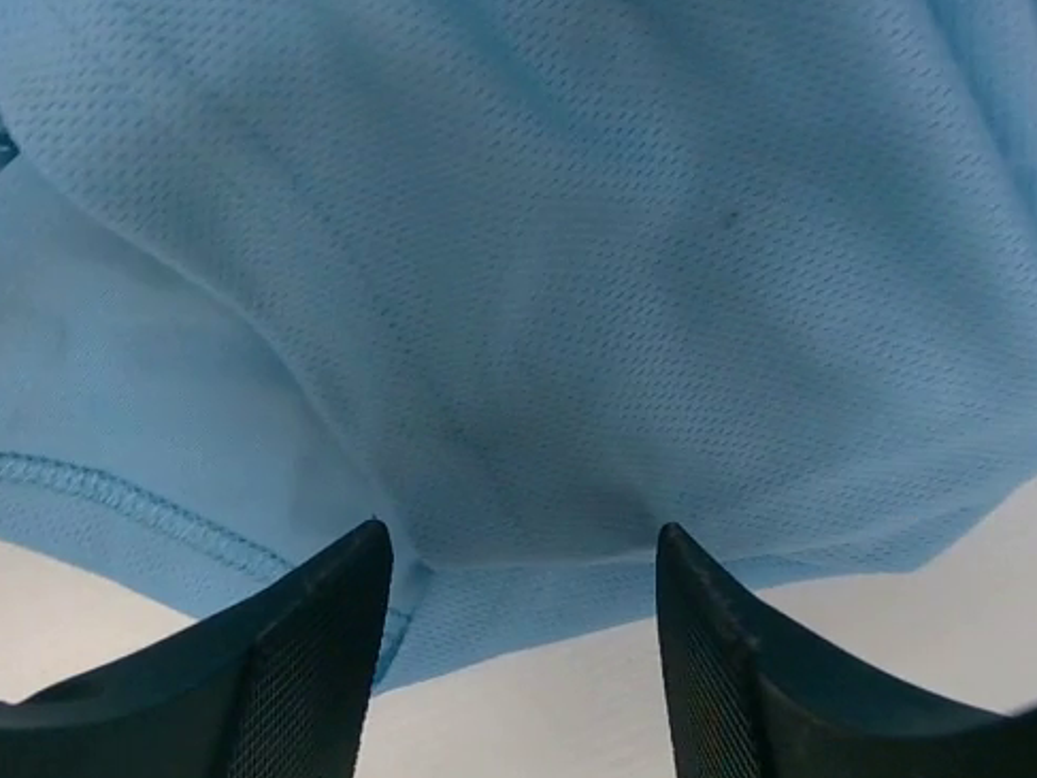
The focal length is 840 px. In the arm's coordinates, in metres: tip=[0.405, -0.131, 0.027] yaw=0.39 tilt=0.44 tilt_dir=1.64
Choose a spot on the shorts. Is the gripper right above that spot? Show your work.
Shorts: pixel (680, 244)
Going straight down, the gripper lands at: (512, 509)
Gap right in the image: about 0.028 m
Gap up in the image: about 0.050 m
Image right, in the arm's axes = (cos(yaw), sin(yaw)) = (cos(0.39), sin(0.39)) = (0.925, 0.380)
Image up, in the arm's axes = (-sin(yaw), cos(yaw)) = (-0.380, 0.925)
Move = gap right * image right + gap up * image up = 0.028 * (0.925, 0.380) + 0.050 * (-0.380, 0.925) = (0.007, 0.057) m
Target = tip + move = (0.405, -0.131) + (0.007, 0.057) = (0.412, -0.074) m
Length of the move = sqrt(0.007^2 + 0.057^2) = 0.057 m
Lined up (within 0.02 m)? 0.057 >= 0.02, so no
